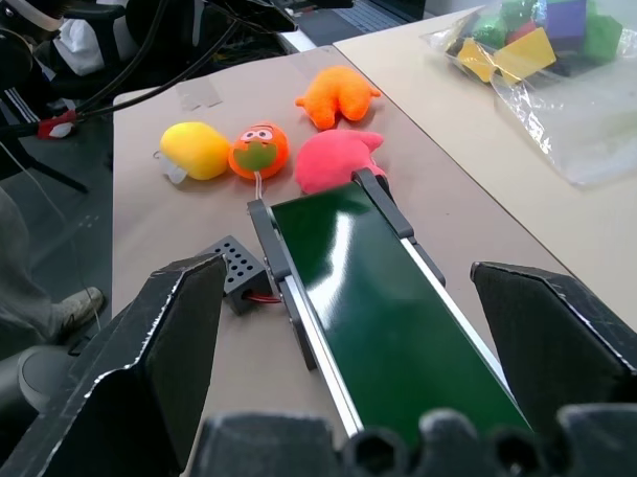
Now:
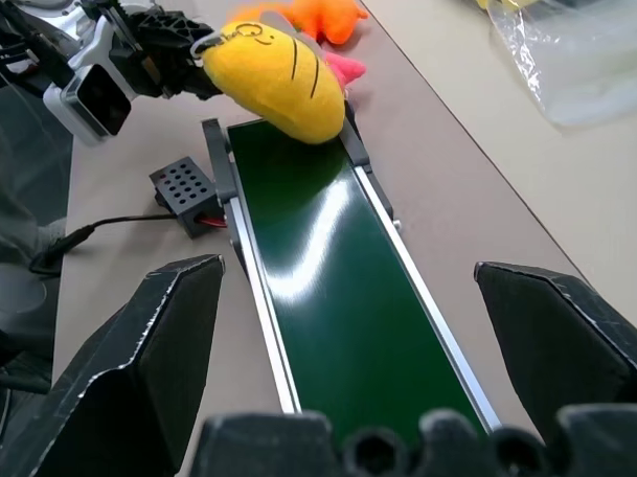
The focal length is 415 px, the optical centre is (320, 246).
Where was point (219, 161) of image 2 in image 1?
[268, 241]
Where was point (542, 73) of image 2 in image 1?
[552, 137]
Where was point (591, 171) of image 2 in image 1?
[617, 225]
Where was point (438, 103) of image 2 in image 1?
[458, 169]
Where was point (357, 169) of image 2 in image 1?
[402, 240]
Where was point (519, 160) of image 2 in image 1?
[546, 219]
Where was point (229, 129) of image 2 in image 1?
[273, 207]
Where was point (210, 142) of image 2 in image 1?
[257, 222]
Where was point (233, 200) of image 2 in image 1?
[288, 278]
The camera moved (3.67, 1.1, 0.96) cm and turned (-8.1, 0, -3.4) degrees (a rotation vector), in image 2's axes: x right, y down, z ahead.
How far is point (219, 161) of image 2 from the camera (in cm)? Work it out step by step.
In image 1: (268, 241)
Lens distortion: small
Corrected for the turn = (268, 241) rotated by (8.1, 0, 3.4) degrees = (270, 179)
Shift in x = 270 − 219 = 51 px
Pixels from centre = 270 − 320 = -50 px
Depth = (focal length × move right − pixels from centre × move ahead) ÷ shift = (415 × 3.67 − (-50) × 0.96) ÷ 51 = (1523.05 − (-48)) ÷ 51 = 1571.05 ÷ 51 = 30.8 cm
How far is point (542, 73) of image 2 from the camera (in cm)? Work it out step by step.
In image 1: (552, 137)
Lens distortion: small
Corrected for the turn = (552, 137) rotated by (8.1, 0, 3.4) degrees = (571, 86)
Shift in x = 571 − 542 = 29 px
Pixels from centre = 571 − 320 = 251 px
Depth = (focal length × move right − pixels from centre × move ahead) ÷ shift = (415 × 3.67 − 251 × 0.96) ÷ 29 = (1523.05 − 240.96) ÷ 29 = 1282.09 ÷ 29 = 44.2 cm
